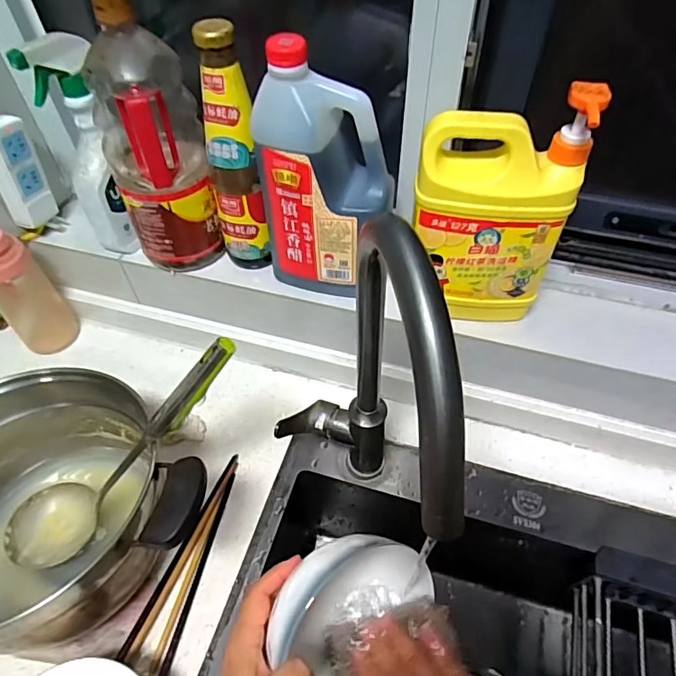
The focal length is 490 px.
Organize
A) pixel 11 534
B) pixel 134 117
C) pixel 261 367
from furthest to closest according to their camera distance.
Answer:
pixel 261 367 → pixel 11 534 → pixel 134 117

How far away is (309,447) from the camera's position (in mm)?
608

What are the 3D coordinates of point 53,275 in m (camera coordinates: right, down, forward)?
(-0.389, -0.085, 0.673)

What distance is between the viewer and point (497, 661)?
670 mm

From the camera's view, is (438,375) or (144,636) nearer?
(438,375)

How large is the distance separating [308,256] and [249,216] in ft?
0.275

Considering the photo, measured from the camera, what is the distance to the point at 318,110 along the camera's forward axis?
44.5 centimetres

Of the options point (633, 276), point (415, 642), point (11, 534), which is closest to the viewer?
point (415, 642)

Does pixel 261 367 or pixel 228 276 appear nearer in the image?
pixel 228 276

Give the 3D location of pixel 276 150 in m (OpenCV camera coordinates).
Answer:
(-0.057, -0.176, 0.460)

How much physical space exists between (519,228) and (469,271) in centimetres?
6.5

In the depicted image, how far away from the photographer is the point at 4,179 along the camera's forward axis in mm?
585

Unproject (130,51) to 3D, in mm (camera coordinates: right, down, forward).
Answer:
(-189, -262, 449)

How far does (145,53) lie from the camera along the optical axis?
17.82 inches

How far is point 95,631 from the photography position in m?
0.482

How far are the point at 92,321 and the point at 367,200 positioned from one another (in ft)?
1.586

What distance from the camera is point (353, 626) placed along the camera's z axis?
1.410 ft

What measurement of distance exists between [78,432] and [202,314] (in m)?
0.220

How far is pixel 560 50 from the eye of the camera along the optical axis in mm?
478

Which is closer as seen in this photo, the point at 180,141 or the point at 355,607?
the point at 355,607

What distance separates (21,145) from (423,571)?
25.45 inches

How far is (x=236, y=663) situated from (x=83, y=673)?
0.552 feet

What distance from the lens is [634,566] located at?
20.45 inches
